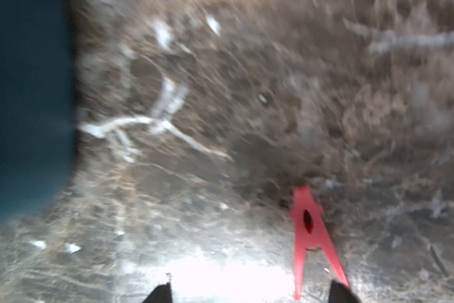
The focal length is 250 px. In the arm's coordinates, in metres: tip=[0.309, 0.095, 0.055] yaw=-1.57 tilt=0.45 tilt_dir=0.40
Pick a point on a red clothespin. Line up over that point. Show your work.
Red clothespin: at (310, 227)
Going straight down, the gripper lands at: (264, 243)
Gap right in the image ~ 0.025 m
Gap up in the image ~ 0.014 m
Image right, in the arm's axes = (cos(yaw), sin(yaw)) = (cos(-1.57), sin(-1.57)) = (0.001, -1.000)
Image up, in the arm's axes = (-sin(yaw), cos(yaw)) = (1.000, 0.001)
Move = gap right * image right + gap up * image up = 0.025 * (0.001, -1.000) + 0.014 * (1.000, 0.001) = (0.014, -0.025) m
New position = tip + move = (0.309, 0.095) + (0.014, -0.025) = (0.323, 0.070) m
Length of the move = sqrt(0.014**2 + (-0.025)**2) = 0.029 m
Lined up before moving (within 0.02 m)? 0.029 >= 0.02, so no
